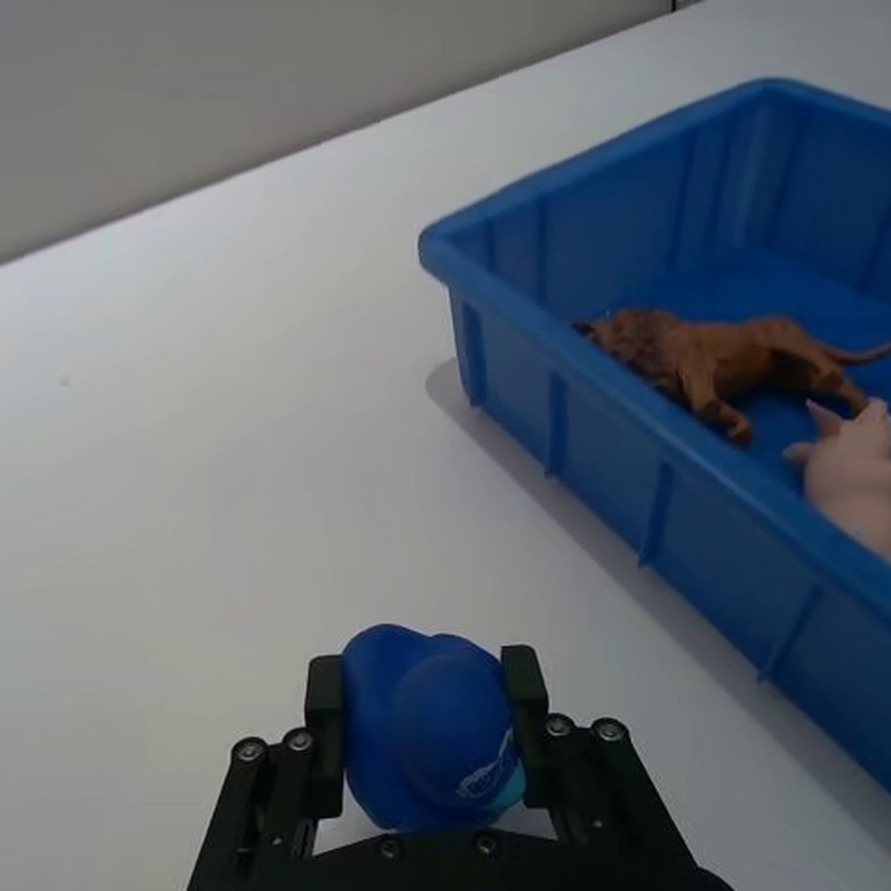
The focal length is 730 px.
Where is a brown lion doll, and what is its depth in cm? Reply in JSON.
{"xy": [724, 351], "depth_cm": 24.5}
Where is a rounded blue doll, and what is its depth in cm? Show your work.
Location: (422, 737)
Endpoints: (346, 730), (515, 724)
Apparent size = √((515 − 346)² + (730 − 724)²) = 169 px
True size ≈ 3.5 cm
Distance from the camera = focal length × true size / apparent size = 730 × 3.5 / 169 = 15.1 cm
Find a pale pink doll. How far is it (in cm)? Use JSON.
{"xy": [880, 503], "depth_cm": 19.6}
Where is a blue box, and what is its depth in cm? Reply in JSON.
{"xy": [678, 511], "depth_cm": 19.4}
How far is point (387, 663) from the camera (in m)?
0.160
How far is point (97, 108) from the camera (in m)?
0.402
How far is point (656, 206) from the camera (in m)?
0.282
